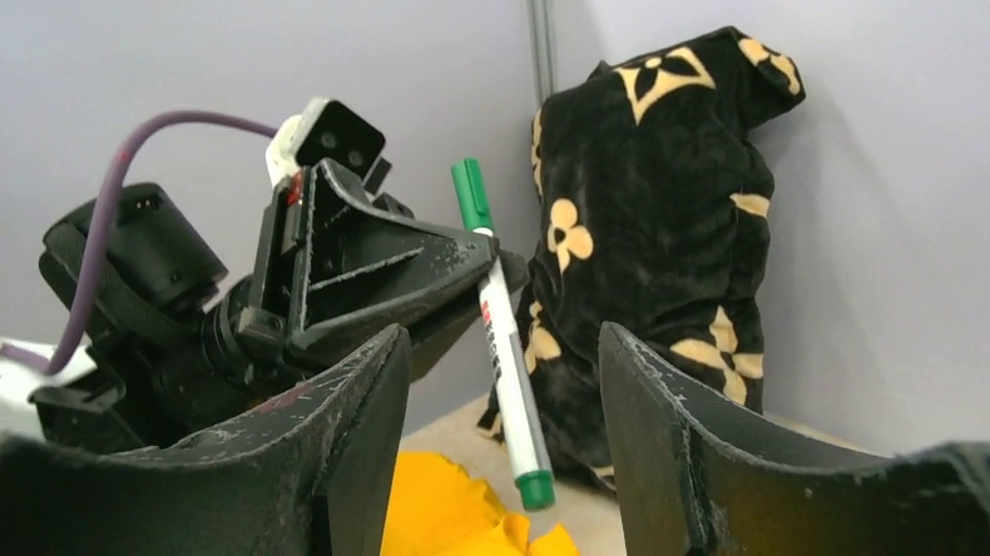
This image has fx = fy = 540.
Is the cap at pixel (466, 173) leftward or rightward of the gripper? left
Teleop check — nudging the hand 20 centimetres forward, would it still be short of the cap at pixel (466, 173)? no
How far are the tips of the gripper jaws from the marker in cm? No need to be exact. ~3 centimetres
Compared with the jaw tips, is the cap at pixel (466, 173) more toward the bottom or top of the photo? top
